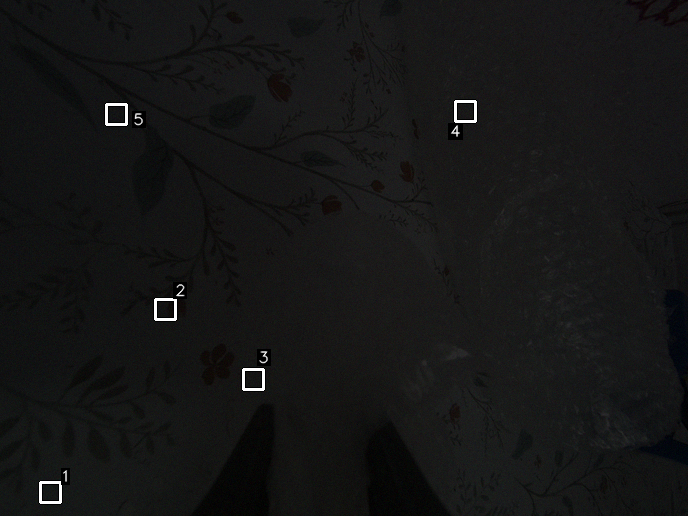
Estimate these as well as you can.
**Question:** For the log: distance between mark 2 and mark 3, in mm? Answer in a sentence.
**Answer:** I'd say 50 mm.

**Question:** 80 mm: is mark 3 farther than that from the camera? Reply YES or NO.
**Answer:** YES

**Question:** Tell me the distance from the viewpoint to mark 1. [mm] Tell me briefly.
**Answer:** 100 mm.

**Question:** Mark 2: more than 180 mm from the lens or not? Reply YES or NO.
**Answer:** NO

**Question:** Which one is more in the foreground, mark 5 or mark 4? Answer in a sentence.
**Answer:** The closer one is mark 5.

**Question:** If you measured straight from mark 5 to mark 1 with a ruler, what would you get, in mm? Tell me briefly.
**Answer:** Best guess: 144 mm.

